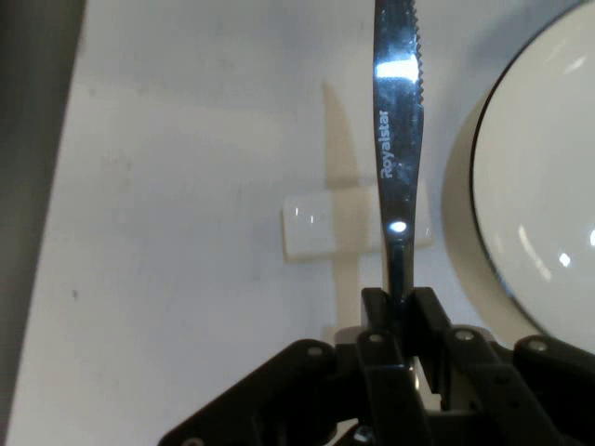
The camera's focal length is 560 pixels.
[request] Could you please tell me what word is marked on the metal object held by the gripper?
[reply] Royalstar
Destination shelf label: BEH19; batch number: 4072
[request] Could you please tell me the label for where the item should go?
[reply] BEH19
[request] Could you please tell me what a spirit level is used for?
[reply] A spirit level is used to check whether a surface is perfectly horizontal or vertical.
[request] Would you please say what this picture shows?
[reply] A black gripper is holding a shiny metal table knife above a white surface, next to a round white dish with a dark rim.
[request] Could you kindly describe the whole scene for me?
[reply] A black robotic gripper reaches in from the bottom of the view, holding a shiny knife upright in the frame. Beneath the knife is a small white rectangular piece on a white surface, and part of a round white dish with a dark rim is visible on the right. A dark grey strip runs along the left edge.
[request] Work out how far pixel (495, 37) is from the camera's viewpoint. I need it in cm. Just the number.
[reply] 30.2
